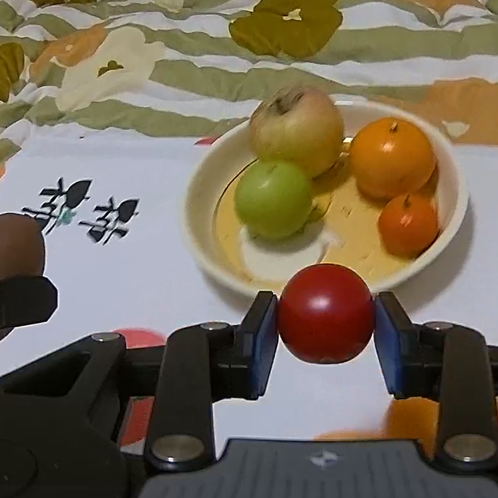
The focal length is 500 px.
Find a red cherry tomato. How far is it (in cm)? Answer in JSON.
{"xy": [326, 306], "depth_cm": 13.0}
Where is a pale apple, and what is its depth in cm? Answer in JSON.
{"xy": [297, 125], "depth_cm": 34.5}
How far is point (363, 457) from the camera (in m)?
0.056
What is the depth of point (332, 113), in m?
0.356
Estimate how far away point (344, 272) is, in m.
0.139
